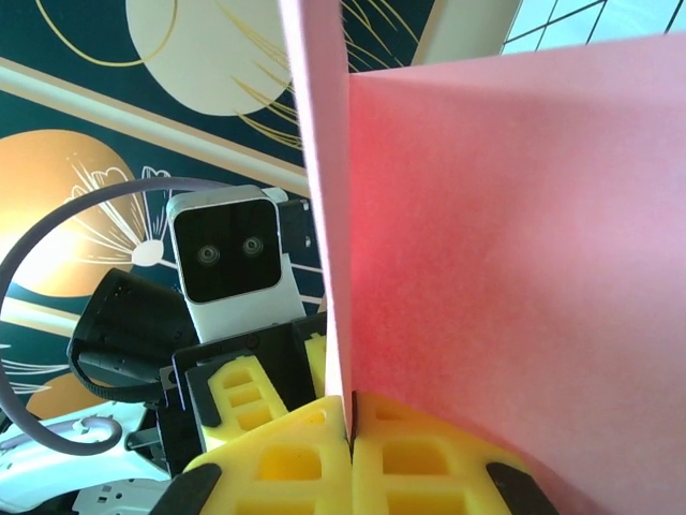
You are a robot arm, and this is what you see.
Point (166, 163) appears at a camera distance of 64.2 centimetres.
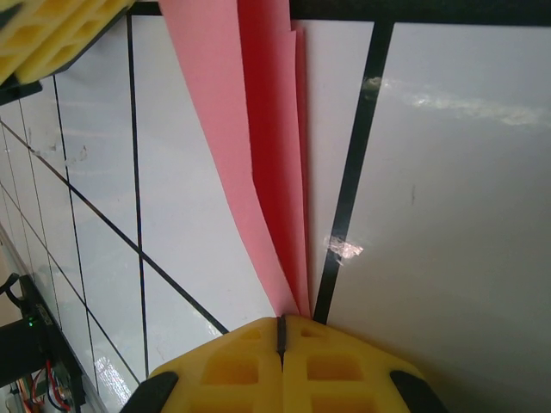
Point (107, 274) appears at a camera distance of 20.5 centimetres.
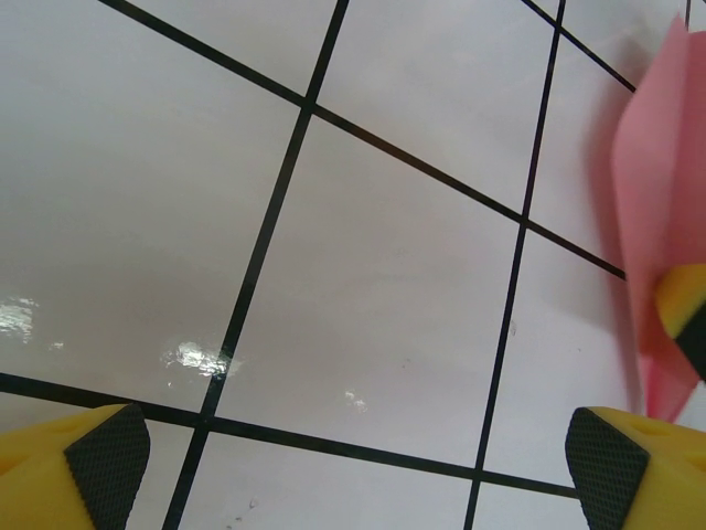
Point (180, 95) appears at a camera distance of 12.2 centimetres.
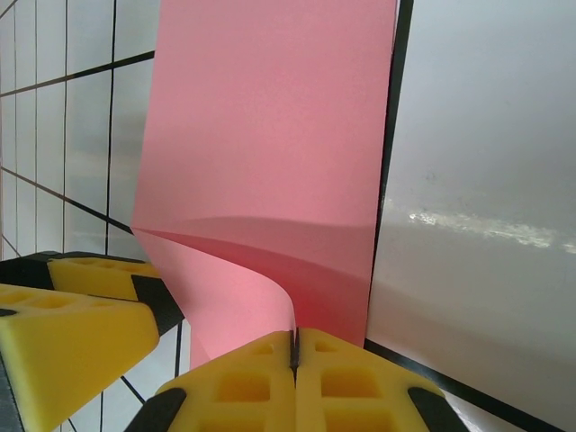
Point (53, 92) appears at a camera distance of 31.8 centimetres.
